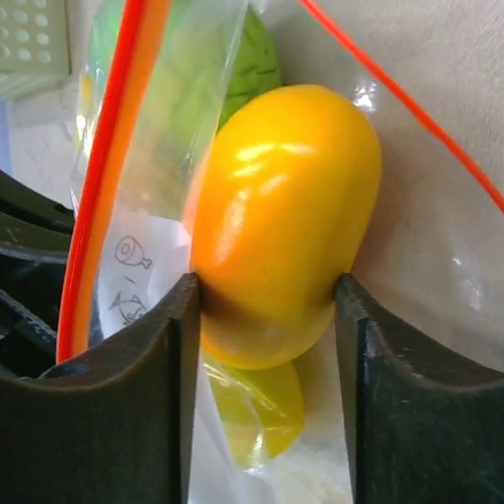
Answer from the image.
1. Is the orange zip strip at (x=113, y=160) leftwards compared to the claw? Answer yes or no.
yes
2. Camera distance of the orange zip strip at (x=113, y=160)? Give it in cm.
Roughly 9.8 cm.
